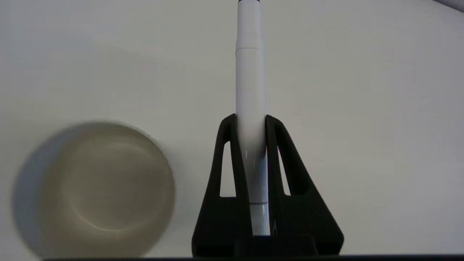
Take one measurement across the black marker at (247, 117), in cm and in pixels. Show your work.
Real size ≈ 1.4 cm
Opposite edges: (237, 118), (265, 117)
Size in pixels = √((265 − 237)² + (118 − 117)²) = 28 px
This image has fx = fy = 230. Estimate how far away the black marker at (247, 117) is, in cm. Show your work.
Depth = focal length × real size ÷ size in pixels = 230 × 1.4 ÷ 28 = 11.5 cm
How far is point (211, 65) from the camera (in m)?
0.263
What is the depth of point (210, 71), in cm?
26.2
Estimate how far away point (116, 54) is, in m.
0.242
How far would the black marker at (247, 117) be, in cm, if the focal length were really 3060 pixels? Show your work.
Depth = focal length × real size ÷ size in pixels = 3060 × 1.4 ÷ 28 = 153.0 cm
